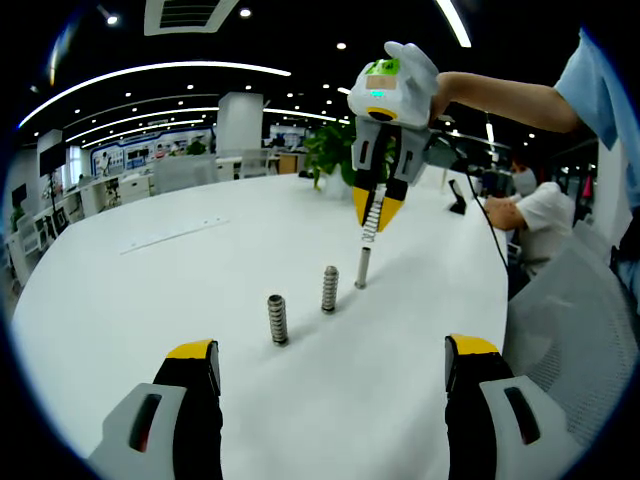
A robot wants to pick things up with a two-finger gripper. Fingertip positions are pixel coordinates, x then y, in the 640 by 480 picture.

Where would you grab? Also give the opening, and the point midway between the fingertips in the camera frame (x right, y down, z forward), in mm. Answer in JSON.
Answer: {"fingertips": [[255, 324], [302, 324]], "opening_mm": 44, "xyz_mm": [-47, 75, 182]}

